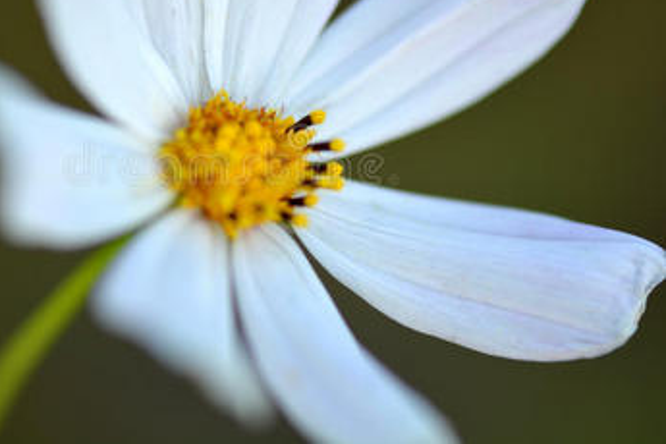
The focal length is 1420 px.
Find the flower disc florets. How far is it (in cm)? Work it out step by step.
Location: (248, 165)
Opposite edges: (161, 155), (340, 174)
Span in the image = √((340 − 161)² + (174 − 155)²) = 180 px
True span ≈ 1.3 cm
Distance = focal length × true span ÷ span in the image = 1420 × 1.3 ÷ 180 = 10.3 cm
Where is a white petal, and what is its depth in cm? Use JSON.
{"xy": [448, 26], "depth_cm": 11.3}
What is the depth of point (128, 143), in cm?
9.9
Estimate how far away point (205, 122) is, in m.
0.105
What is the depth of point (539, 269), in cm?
10.6
